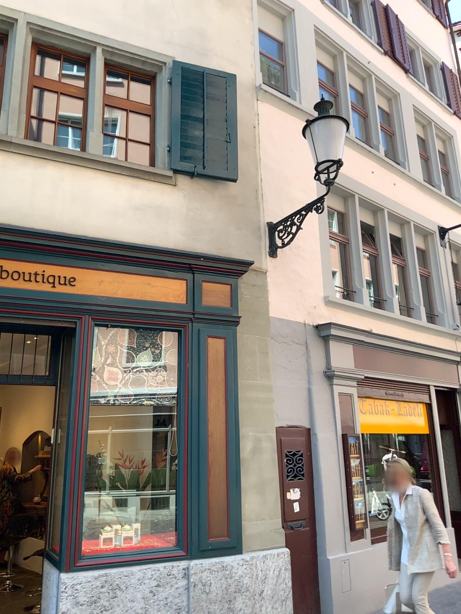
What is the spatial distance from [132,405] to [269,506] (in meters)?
1.62

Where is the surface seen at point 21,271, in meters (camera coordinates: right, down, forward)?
(-1.82, -0.30, 4.46)

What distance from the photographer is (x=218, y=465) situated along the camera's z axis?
475 centimetres

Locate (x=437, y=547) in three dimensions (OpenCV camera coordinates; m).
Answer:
(1.75, 2.06, 4.37)

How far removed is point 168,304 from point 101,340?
0.72 meters

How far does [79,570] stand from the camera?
4066 millimetres

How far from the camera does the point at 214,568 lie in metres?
4.45

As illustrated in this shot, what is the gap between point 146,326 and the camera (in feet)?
16.1

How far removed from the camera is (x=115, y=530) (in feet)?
15.2

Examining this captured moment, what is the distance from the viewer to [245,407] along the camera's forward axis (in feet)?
16.4

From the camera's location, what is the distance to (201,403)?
15.8 ft

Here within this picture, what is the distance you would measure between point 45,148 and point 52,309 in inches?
61.6

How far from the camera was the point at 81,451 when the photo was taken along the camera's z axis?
14.2 feet

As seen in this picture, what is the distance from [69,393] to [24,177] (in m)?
2.02

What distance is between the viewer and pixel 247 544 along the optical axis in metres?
4.66

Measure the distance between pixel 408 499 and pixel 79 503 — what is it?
280 cm

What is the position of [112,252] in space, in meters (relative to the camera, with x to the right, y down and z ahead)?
(-1.10, -0.50, 4.78)
